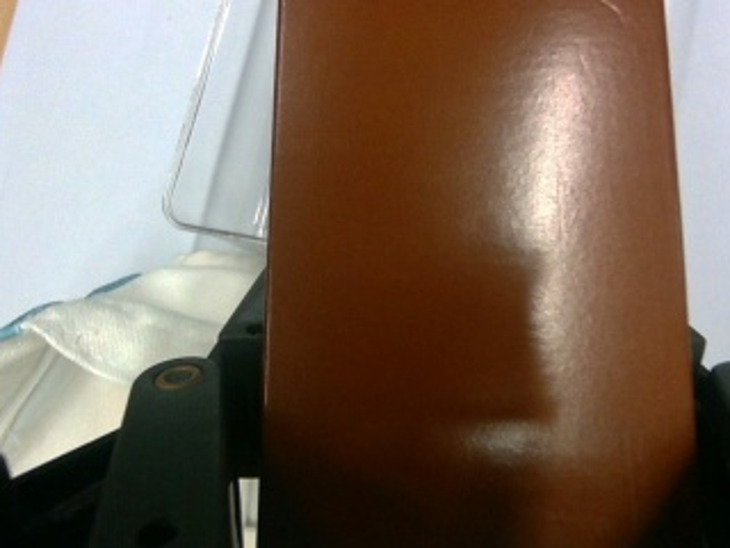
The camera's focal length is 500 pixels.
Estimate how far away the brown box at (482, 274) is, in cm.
7.3
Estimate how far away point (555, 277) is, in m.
0.070
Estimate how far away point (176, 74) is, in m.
0.278
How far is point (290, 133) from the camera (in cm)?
7.4
